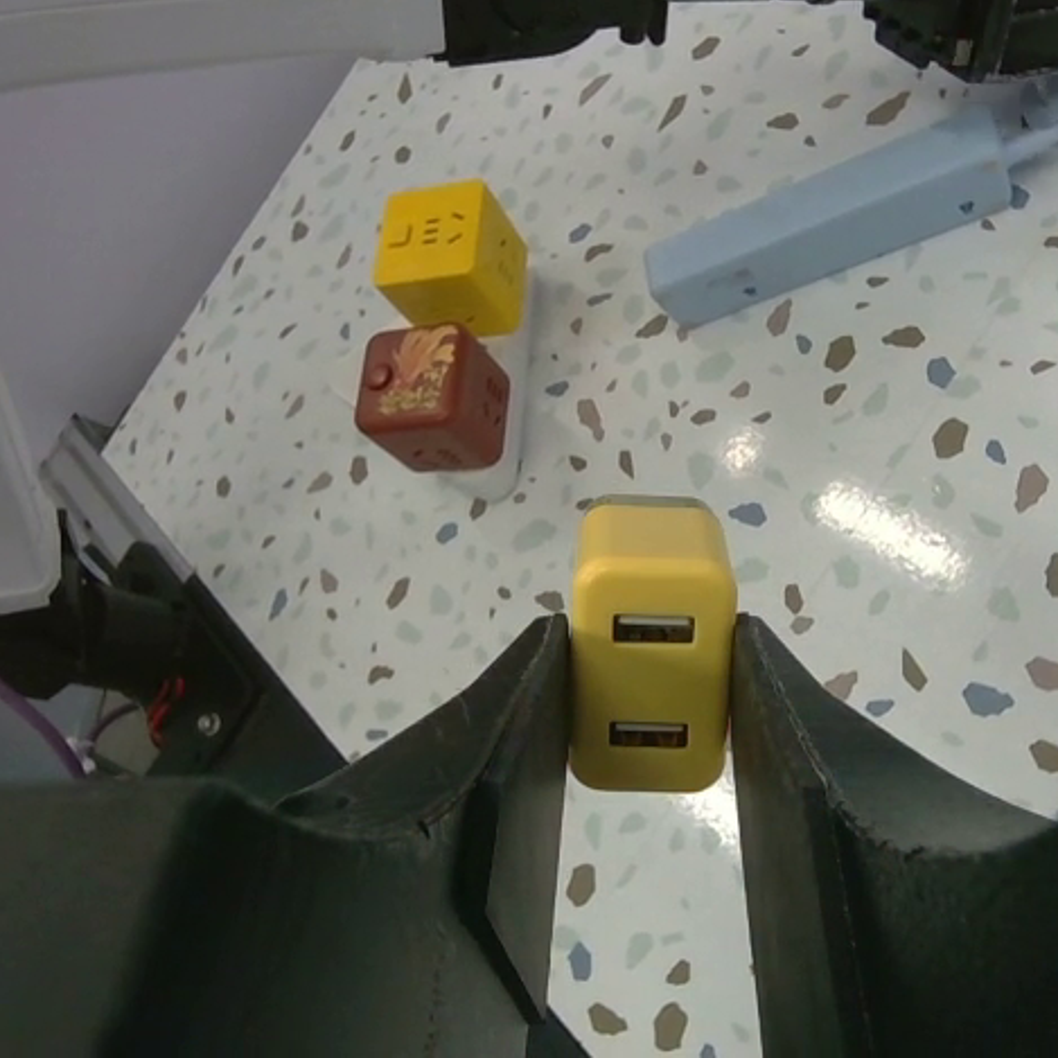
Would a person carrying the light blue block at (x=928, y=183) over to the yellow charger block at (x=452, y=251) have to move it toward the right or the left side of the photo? left
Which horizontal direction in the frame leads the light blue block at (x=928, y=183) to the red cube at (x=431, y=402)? left
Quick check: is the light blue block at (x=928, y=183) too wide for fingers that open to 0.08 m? no
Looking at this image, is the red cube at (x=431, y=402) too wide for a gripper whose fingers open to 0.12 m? no
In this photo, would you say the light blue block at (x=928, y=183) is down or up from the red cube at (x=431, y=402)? up
